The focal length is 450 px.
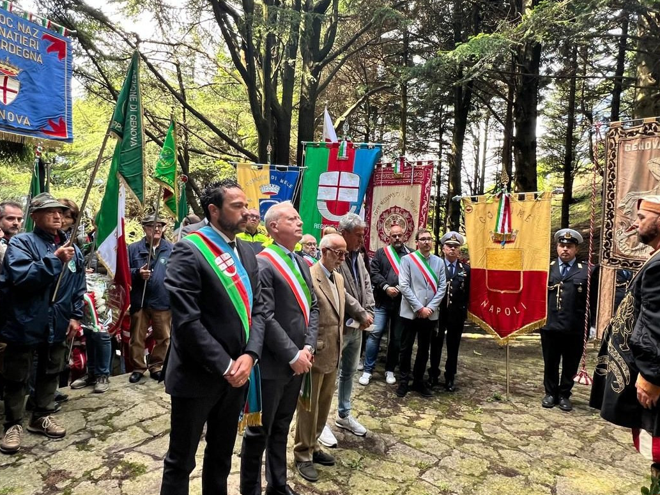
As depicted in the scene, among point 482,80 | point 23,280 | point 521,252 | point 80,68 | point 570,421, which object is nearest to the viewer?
point 23,280

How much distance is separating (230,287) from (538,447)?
351 centimetres

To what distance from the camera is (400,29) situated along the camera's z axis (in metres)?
9.94

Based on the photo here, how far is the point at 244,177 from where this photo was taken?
23.2 feet

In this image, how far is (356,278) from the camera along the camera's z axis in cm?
431

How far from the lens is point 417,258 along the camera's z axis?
5.57m

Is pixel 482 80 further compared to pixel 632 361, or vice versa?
pixel 482 80

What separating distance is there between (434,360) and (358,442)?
221 cm

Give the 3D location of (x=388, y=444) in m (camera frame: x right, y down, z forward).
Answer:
(0.53, 1.78, 4.06)

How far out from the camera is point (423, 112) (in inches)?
535

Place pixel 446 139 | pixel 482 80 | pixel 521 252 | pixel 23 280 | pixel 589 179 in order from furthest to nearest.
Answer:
1. pixel 589 179
2. pixel 446 139
3. pixel 482 80
4. pixel 521 252
5. pixel 23 280

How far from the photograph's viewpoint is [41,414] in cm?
383

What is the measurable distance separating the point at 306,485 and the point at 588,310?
11.9 feet

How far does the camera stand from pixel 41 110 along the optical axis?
136 inches

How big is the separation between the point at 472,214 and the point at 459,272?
2.72ft

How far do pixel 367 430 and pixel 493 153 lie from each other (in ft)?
59.5

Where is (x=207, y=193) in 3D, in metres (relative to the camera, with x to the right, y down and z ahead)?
(-0.66, -0.29, 2.43)

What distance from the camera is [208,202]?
2.42 m

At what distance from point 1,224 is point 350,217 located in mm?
3356

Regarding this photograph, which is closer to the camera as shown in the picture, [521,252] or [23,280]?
[23,280]

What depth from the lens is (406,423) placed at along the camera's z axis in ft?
15.1

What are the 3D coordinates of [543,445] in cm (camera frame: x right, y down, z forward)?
(200, 186, 426)
